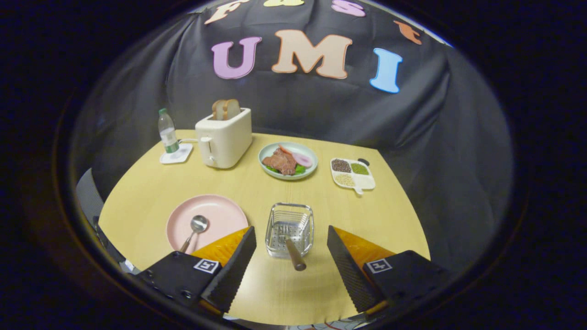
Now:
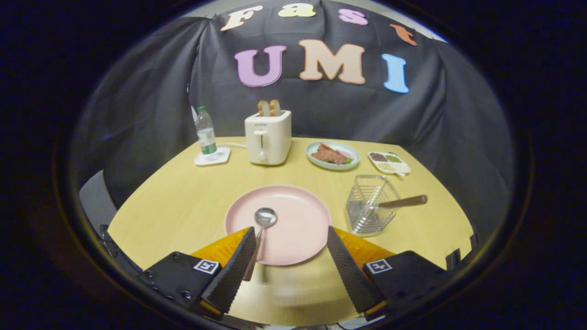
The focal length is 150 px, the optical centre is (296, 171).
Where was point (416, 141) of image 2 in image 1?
[398, 146]
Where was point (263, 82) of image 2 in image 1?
[236, 75]
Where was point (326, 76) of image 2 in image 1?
[301, 69]
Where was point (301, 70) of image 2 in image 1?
[275, 63]
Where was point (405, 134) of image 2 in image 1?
[387, 138]
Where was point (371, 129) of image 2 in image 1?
[348, 128]
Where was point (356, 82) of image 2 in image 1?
[336, 76]
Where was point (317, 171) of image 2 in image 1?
[265, 178]
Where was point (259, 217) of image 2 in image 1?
[193, 224]
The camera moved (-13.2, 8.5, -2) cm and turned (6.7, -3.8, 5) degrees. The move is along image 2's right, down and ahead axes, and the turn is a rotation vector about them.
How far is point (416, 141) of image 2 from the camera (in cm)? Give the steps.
Match in image 1: (398, 146)
Lens distortion: too large to triangulate
Depth by eye ≈ 70.6 cm
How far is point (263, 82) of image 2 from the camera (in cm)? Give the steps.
Match in image 1: (236, 75)
Lens distortion: too large to triangulate
Depth by eye ≈ 64.9 cm
